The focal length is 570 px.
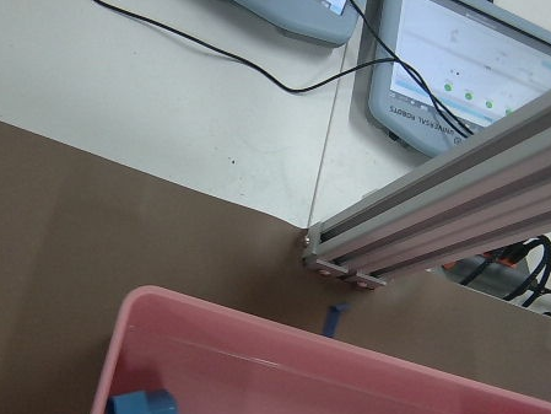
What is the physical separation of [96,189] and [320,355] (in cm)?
19.0

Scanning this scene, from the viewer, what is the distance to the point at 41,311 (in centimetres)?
36.0

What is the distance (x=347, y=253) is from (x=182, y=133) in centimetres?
22.7

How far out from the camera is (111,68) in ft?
1.78

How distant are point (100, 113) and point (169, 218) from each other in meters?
0.17

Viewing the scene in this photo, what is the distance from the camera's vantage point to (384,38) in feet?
2.09

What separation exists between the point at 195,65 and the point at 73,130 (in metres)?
0.14

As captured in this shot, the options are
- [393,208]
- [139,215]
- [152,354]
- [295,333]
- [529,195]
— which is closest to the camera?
[529,195]

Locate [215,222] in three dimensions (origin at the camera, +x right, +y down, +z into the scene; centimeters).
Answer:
(-4.4, 1.2, 41.9)

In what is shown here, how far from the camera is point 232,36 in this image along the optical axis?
603 mm

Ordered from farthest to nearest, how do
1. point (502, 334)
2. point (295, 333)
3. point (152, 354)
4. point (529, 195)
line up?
point (502, 334), point (152, 354), point (295, 333), point (529, 195)

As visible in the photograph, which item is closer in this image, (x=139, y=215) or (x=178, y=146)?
(x=139, y=215)

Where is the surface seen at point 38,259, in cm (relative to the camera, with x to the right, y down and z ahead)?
(-15.4, 3.4, 36.9)

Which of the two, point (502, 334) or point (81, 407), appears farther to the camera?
point (502, 334)

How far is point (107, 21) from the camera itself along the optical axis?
0.56m

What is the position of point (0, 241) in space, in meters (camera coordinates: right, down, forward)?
(-0.176, 0.022, 0.363)

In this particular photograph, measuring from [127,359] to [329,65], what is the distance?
15.84 inches

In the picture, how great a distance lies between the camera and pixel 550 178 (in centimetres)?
25.4

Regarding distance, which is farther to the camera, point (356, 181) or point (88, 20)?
point (356, 181)

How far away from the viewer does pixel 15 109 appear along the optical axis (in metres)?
0.50

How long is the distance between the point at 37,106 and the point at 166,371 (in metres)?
0.27

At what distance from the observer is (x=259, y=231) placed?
16.87 inches

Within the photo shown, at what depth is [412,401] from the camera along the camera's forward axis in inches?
16.88
